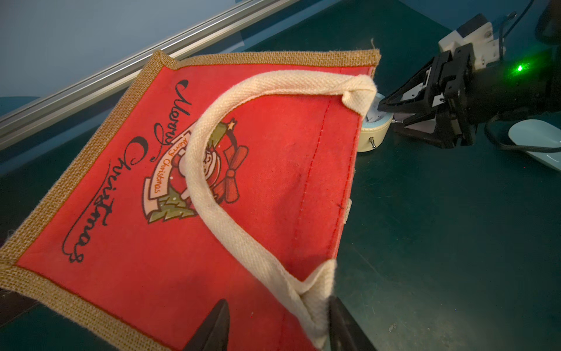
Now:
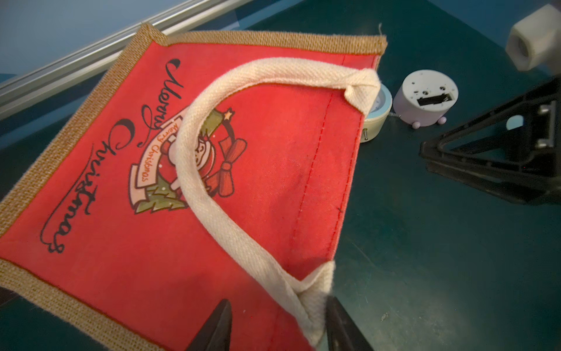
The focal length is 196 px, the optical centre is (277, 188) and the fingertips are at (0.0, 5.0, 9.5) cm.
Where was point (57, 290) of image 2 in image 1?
[76, 297]
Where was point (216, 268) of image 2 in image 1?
[224, 272]
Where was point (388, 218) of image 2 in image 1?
[393, 227]
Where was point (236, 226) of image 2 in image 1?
[242, 231]
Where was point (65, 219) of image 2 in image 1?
[85, 230]
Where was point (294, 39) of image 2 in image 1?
[293, 57]
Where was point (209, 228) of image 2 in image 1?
[216, 234]
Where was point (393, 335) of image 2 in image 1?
[401, 347]
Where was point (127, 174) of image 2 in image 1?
[141, 186]
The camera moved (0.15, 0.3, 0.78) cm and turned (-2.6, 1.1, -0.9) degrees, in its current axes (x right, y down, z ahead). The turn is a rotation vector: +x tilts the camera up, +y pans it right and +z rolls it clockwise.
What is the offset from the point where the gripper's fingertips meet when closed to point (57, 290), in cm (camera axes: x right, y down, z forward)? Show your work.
Same point in image 1: (76, 297)
Lens distortion: small
Without the rotation = (76, 297) rotated by (2.6, -1.1, 0.9) degrees = (71, 285)
Shift in x = 71 − 57 = 14 px
Pixels from centre = 71 − 277 = -206 px
Depth = (focal length × move right − pixels from centre × move ahead) ÷ shift = (196 × 0.15 − (-206) × 0.78) ÷ 14 = (29.4 − (-160.68)) ÷ 14 = 190.08 ÷ 14 = 13.6 cm
Right of the camera ≈ -15.4 cm
Down from the camera ≈ 6.6 cm
Offset = (right, down, depth) − fingertips = (-15.4, 6.6, 13.6) − (0.0, 5.0, 9.5) = (-15.4, 1.6, 4.1) cm
Would closing now pinch that exact spot? no
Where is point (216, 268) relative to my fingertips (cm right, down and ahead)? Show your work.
Same point in image 1: (224, 272)
Lens distortion: small
Without the rotation = (224, 272) rotated by (2.6, -1.1, 0.9) degrees = (220, 261)
Shift in y = 261 − 268 = -7 px, too small to triangulate
Estimated depth ≈ 12.8 cm
Right of the camera ≈ -3.9 cm
Down from the camera ≈ 4.9 cm
Offset = (right, down, depth) − fingertips = (-3.9, 4.9, 12.8) − (0.0, 5.0, 9.5) = (-3.9, -0.1, 3.3) cm
Would closing now pinch that exact spot? no
